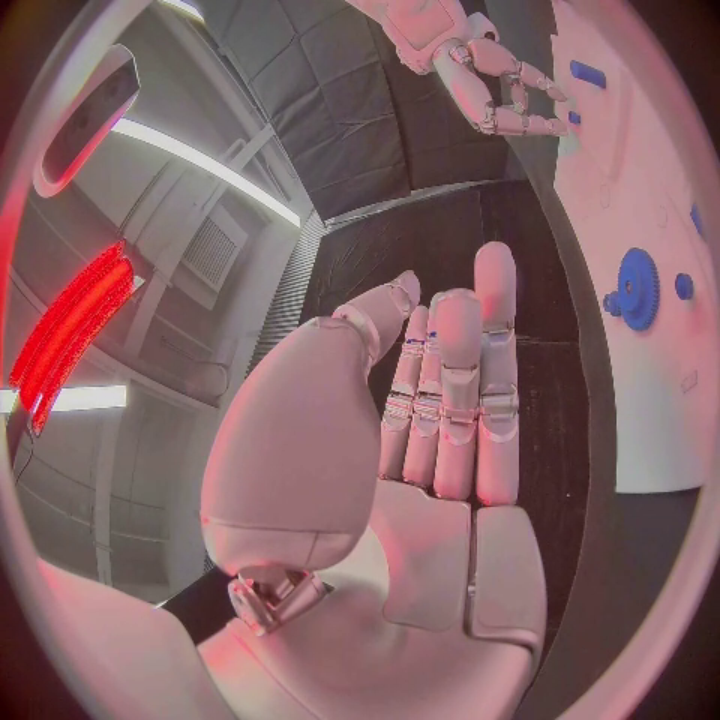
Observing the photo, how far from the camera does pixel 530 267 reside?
0.675 metres

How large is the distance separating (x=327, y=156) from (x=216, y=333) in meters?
1.428

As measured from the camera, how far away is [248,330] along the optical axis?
1.625m

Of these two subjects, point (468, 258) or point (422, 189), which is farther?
point (422, 189)

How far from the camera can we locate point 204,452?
1.291 metres

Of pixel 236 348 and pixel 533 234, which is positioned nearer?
pixel 533 234

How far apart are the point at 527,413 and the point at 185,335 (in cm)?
224.6

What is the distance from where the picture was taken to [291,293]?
50.56 inches

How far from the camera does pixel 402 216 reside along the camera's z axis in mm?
1047

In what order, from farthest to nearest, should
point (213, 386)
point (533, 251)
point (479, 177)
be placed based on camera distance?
point (213, 386), point (479, 177), point (533, 251)

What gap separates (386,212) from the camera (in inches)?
44.19

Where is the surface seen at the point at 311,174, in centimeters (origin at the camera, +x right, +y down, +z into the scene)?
(-31.9, -89.8, 100.7)

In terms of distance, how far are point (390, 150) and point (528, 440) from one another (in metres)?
1.240

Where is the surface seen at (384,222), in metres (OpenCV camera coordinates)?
(0.120, -0.655, 1.096)

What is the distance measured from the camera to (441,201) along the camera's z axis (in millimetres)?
965

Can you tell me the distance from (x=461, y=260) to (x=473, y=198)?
1.270ft

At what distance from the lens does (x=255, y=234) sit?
171.1cm

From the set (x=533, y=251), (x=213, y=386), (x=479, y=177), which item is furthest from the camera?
(x=213, y=386)

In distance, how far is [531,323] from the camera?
638mm

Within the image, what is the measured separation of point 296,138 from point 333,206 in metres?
0.430

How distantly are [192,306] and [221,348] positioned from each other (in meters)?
0.403

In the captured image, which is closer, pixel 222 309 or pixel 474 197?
pixel 474 197

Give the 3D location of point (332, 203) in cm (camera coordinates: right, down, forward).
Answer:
(-21.0, -82.5, 116.9)
